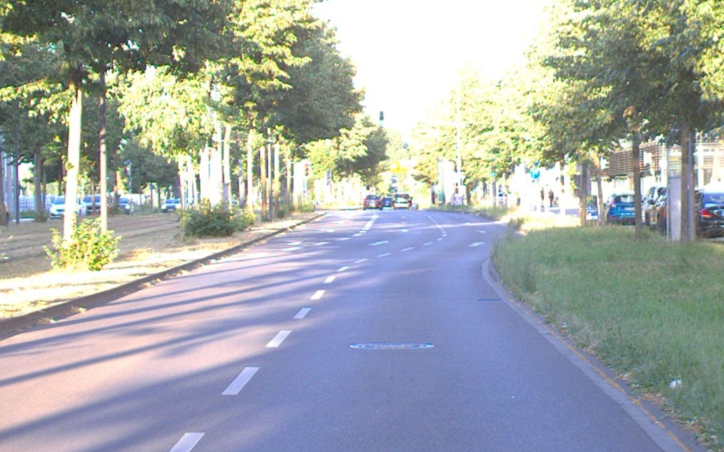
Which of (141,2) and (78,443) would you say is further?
(141,2)

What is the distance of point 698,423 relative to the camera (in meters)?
15.7

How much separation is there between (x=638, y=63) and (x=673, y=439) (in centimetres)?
2641

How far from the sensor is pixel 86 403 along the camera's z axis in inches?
718

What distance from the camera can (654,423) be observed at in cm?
1643

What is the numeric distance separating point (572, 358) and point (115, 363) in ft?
14.7

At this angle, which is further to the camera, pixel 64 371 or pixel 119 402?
pixel 64 371

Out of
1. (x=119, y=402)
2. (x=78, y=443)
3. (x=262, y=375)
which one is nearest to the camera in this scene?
(x=78, y=443)

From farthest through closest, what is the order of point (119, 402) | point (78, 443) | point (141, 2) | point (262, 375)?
point (141, 2) → point (262, 375) → point (119, 402) → point (78, 443)

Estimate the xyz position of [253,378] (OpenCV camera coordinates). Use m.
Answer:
(-0.95, 1.33, 20.76)

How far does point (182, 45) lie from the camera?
40.2 m

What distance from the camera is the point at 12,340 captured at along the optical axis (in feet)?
83.2

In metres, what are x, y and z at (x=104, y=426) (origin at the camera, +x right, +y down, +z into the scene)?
(-1.76, 1.36, 16.22)

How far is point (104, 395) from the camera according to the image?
19.0m

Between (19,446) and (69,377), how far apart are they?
571 cm

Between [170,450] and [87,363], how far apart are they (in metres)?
8.24

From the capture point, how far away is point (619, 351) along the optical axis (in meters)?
22.2

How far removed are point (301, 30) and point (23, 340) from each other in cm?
4326

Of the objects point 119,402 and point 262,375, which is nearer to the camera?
point 119,402

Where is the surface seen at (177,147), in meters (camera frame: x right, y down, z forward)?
(-4.66, -1.97, 60.35)

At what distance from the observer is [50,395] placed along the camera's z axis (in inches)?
753

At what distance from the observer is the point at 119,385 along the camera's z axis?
19.8 m

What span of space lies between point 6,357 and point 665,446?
34.2ft
